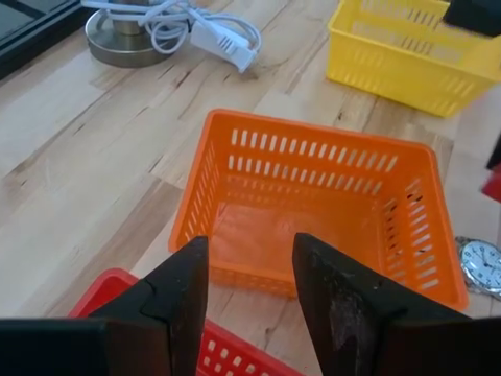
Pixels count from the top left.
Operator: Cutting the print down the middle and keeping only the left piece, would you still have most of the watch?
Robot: no
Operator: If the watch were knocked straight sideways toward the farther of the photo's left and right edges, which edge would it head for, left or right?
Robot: left
